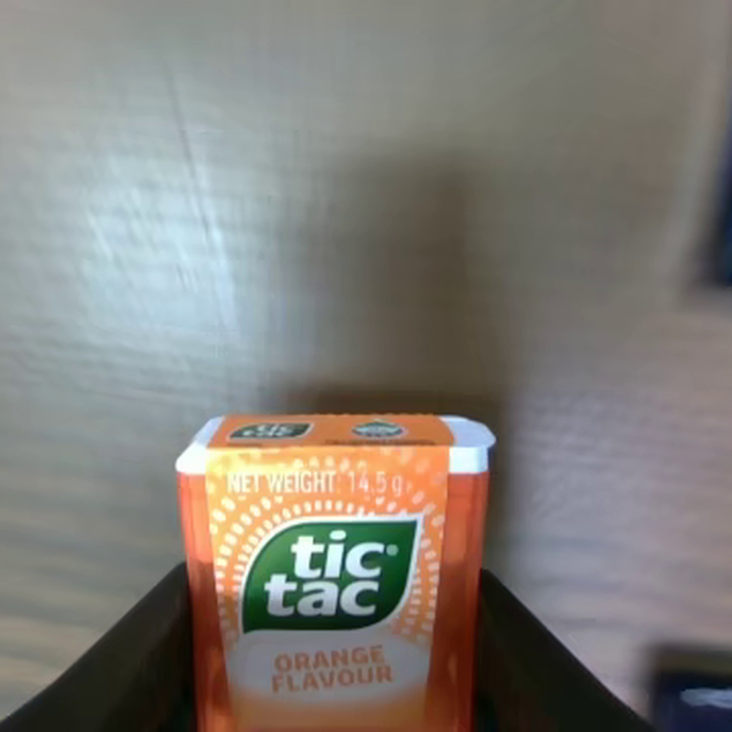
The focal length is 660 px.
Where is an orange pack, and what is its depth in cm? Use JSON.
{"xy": [332, 499], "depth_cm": 7.7}
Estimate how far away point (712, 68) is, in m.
0.124
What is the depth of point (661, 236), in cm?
12.8
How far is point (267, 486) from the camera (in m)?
0.077
